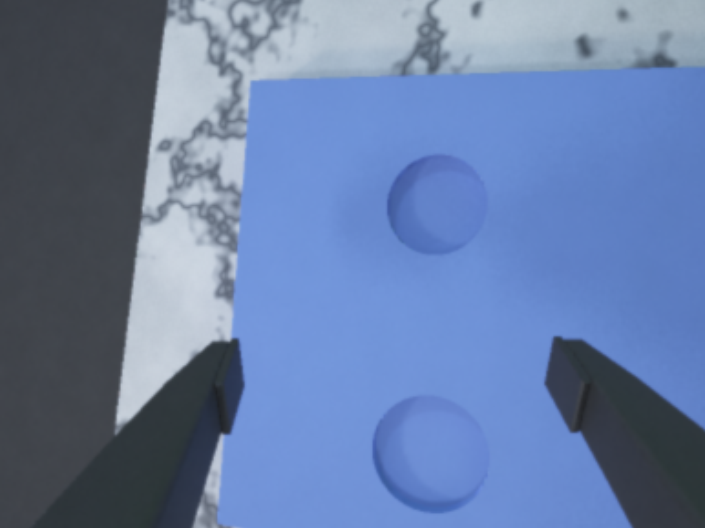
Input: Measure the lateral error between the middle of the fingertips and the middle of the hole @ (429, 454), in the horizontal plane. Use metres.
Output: Roughly 0.04 meters.
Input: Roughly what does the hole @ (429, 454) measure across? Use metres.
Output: Roughly 0.04 meters.
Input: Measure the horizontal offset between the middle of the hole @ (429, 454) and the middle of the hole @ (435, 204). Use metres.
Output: Roughly 0.09 meters.
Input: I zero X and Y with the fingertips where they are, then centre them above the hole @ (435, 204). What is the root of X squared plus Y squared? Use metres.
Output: Roughly 0.05 meters.
